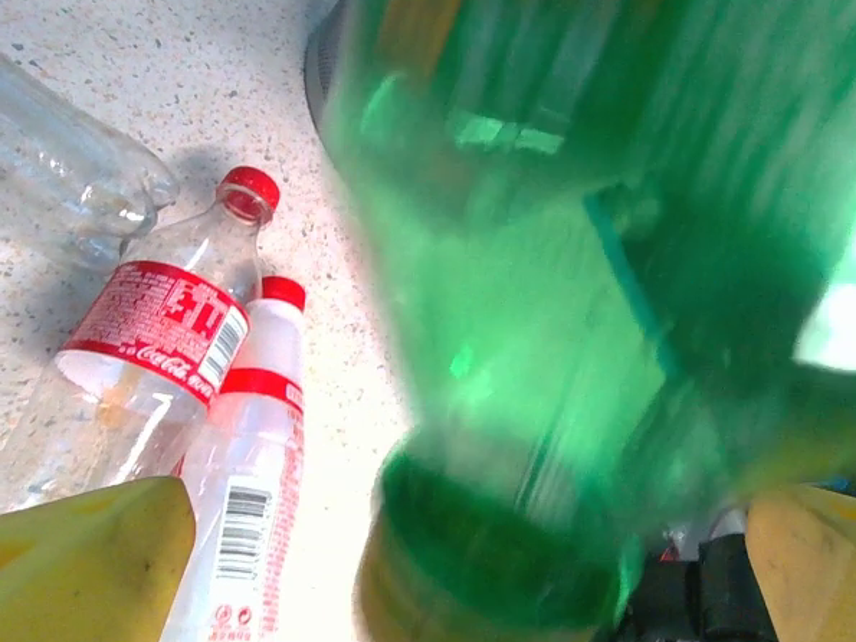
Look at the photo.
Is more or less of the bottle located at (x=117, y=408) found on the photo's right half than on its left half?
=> Less
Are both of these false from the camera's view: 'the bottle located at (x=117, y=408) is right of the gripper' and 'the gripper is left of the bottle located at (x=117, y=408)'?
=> Yes
